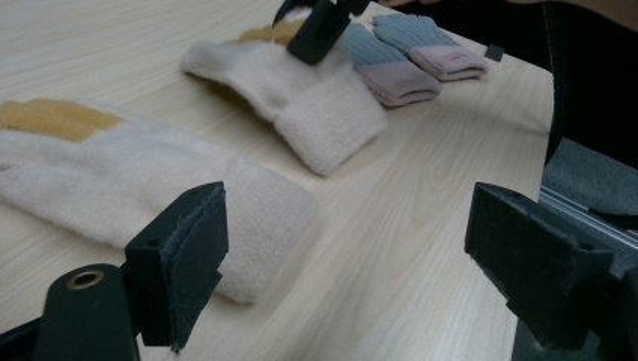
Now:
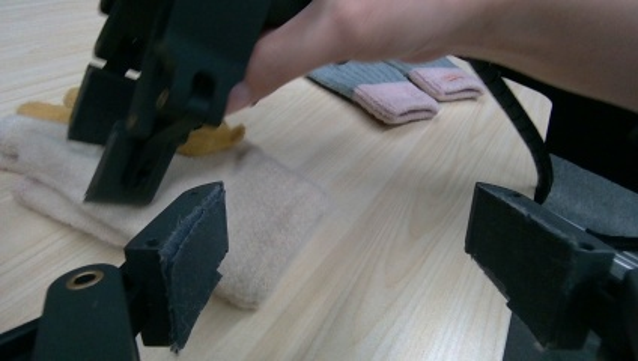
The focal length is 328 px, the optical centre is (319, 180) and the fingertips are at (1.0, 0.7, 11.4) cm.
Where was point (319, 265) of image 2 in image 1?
[319, 256]
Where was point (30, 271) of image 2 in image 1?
[15, 272]
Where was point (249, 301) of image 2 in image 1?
[246, 296]
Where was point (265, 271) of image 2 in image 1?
[262, 265]
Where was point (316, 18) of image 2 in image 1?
out of view
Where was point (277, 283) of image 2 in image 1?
[276, 277]
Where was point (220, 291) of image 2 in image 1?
[218, 287]
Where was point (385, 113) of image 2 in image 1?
[385, 95]
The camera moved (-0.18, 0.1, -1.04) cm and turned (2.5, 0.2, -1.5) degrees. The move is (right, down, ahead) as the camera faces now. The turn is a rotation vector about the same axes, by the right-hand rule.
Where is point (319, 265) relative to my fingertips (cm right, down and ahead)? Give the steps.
In image 1: (319, 256)
Lens distortion: small
Corrected for the turn = (319, 256) rotated by (-2.5, -0.2, 1.5) degrees = (316, 271)
Shift in y = 271 - 265 = 6 px, too small to triangulate
Depth ≈ 18.8 cm
Right of the camera = (x - centre x) · depth / focal length = (319 - 319) · 18.8 / 328 = 0.0 cm
Down from the camera = (y - centre y) · depth / focal length = (265 - 180) · 18.8 / 328 = 4.9 cm
Offset = (right, down, depth) - fingertips = (0.0, 4.9, 18.8) - (1.0, 0.7, 11.4) = (-1.0, 4.2, 7.4) cm
Between the fingers? no
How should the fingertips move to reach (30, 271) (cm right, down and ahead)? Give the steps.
In image 1: (15, 272)
Lens distortion: small
Corrected for the turn = (15, 272) rotated by (-2.5, -0.2, 1.5) degrees = (6, 280)
Shift in x = 6 - 30 = -24 px
Pixels from centre = 6 - 319 = -313 px
Depth = (focal length · move right - pixels from centre · move ahead) / shift = (328 · (-0.18) - (-313) · (-1.04)) / (-24) = (-59.04 - 325.52) / (-24) = -384.56 / (-24) = 16.0 cm
Right of the camera = (x - centre x) · depth / focal length = (30 - 319) · 16.0 / 328 = -14.1 cm
Down from the camera = (y - centre y) · depth / focal length = (271 - 180) · 16.0 / 328 = 4.4 cm
Offset = (right, down, depth) - fingertips = (-14.1, 4.4, 16.0) - (1.0, 0.7, 11.4) = (-15.1, 3.7, 4.6) cm
Between the fingers? no
